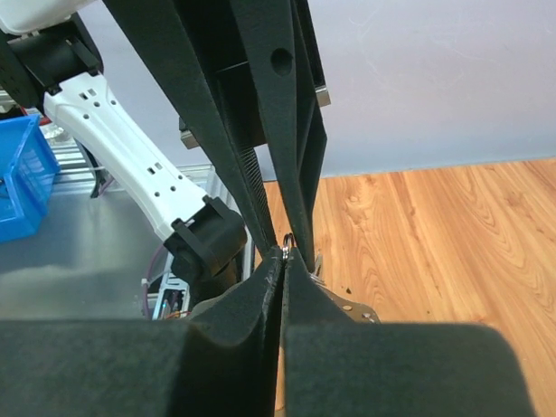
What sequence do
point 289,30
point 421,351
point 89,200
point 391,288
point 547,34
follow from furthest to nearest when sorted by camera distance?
point 89,200, point 547,34, point 391,288, point 289,30, point 421,351

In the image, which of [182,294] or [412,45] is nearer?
[182,294]

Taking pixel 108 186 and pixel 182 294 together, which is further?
pixel 108 186

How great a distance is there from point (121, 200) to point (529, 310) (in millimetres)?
667

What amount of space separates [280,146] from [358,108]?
59.7 centimetres

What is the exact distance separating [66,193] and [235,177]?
72.2 centimetres

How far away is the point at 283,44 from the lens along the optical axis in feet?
0.435

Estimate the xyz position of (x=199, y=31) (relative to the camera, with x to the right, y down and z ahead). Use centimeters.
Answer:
(-2.8, -6.4, 14.0)

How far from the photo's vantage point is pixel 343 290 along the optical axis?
20.75 inches

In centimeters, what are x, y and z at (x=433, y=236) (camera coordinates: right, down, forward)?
(23.8, 4.3, 58.1)

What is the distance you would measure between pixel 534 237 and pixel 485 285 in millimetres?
132

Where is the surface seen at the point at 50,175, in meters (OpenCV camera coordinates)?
(-0.438, -0.063, 0.771)

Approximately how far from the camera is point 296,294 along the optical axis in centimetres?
9.7

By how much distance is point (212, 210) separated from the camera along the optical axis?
45.3 centimetres

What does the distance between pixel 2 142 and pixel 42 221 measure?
0.610ft

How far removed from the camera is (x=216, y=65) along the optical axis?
0.149m

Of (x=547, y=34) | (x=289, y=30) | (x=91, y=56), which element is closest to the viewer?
(x=289, y=30)

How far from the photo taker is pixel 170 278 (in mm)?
574

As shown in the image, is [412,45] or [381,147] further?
[381,147]

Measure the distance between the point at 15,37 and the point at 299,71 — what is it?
37.1 cm

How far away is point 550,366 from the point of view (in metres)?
0.419

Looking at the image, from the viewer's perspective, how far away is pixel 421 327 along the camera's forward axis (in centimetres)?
3.3

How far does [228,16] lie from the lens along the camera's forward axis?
0.142m
